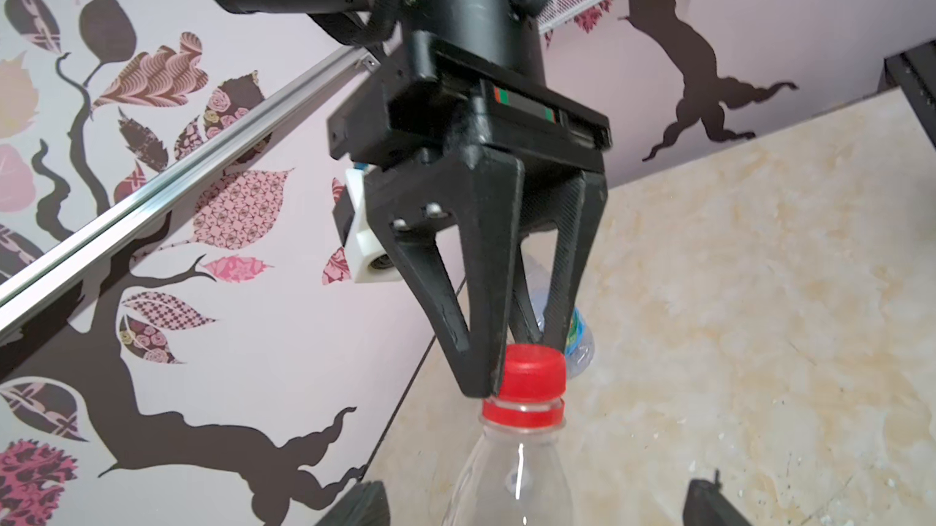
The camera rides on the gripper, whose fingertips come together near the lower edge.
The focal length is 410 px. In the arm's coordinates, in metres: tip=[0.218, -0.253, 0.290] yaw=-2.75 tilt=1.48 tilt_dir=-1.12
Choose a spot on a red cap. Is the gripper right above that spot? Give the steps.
Red cap: pixel (527, 376)
Where the gripper would land: below the picture
Error right in the picture ≈ -0.005 m
Error up in the picture ≈ 0.046 m
Picture right, in the arm's axes = (cos(yaw), sin(yaw)) = (cos(-2.75), sin(-2.75)) = (-0.924, -0.382)
Picture up, in the arm's axes = (-sin(yaw), cos(yaw)) = (0.382, -0.924)
Move = error right · picture right + error up · picture up = -0.005 · (-0.924, -0.382) + 0.046 · (0.382, -0.924) = (0.022, -0.041) m
Goal = tip + move = (0.218, -0.253) + (0.022, -0.041) = (0.240, -0.294) m
Length of the move = √(0.022² + (-0.041)²) = 0.047 m
Lined up (within 0.02 m)? 0.047 ≥ 0.02, so no
